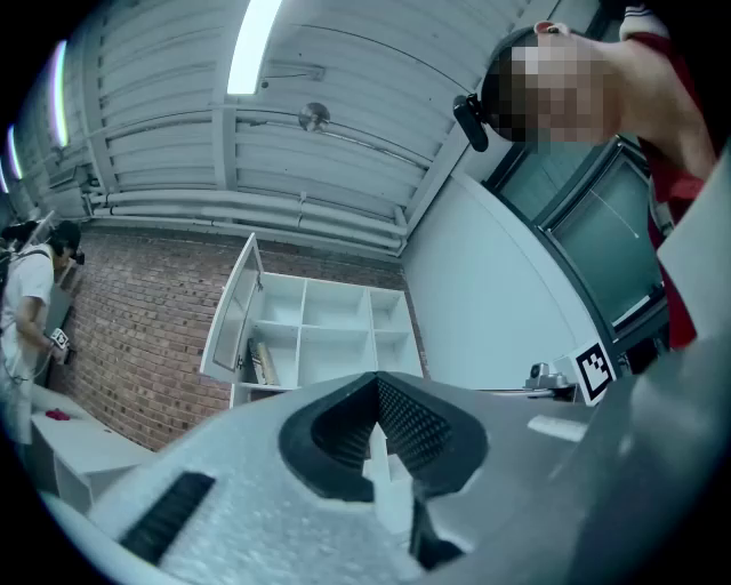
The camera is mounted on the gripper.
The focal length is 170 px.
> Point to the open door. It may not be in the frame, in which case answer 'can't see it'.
<233, 306>
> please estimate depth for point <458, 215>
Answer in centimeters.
121.0 cm
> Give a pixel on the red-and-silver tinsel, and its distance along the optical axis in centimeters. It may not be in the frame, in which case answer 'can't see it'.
can't see it
